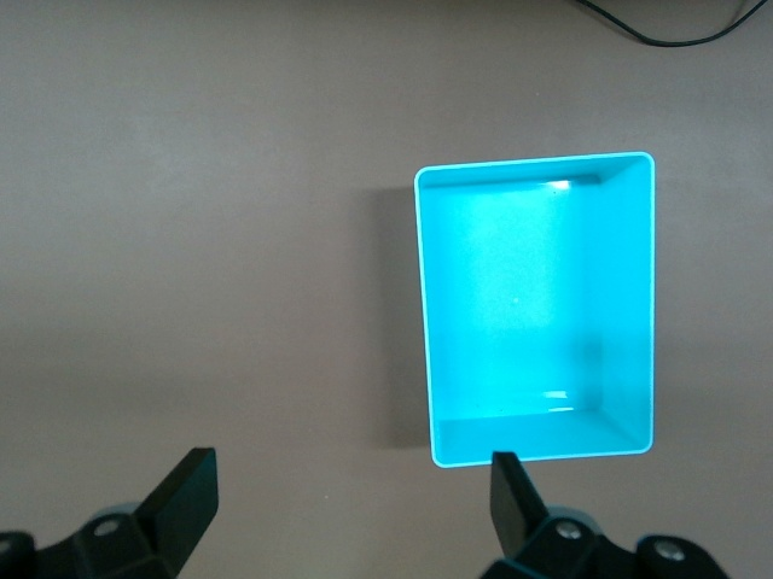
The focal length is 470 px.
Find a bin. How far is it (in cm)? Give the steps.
Location: (534, 162)
Endpoints: (533, 159), (553, 459)
Size in the image = √((553 - 533)² + (459 - 159)²) = 301 px
True size ≈ 31.9 cm
Depth = focal length × true size / size in the image = 470 × 31.9 / 301 = 49.8 cm
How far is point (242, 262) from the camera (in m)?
0.580
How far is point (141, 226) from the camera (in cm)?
57.4
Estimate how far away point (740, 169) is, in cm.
56.4
